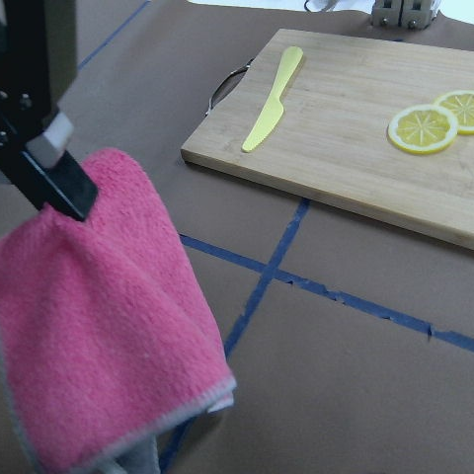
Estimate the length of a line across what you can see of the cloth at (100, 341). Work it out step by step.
Actual size: about 10.9 cm
Endpoints: (43, 208), (143, 439)
Size in pixels = sqrt((143 - 43)^2 + (439 - 208)^2) = 252 px
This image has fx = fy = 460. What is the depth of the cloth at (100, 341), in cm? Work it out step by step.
Depth = focal length * actual size / size in pixels = 460 * 10.9 / 252 = 19.9 cm
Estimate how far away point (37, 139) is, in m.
0.186
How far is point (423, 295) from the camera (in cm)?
34.5
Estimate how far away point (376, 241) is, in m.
0.383
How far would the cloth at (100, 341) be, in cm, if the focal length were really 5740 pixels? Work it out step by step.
Depth = focal length * actual size / size in pixels = 5740 * 10.9 / 252 = 248.3 cm
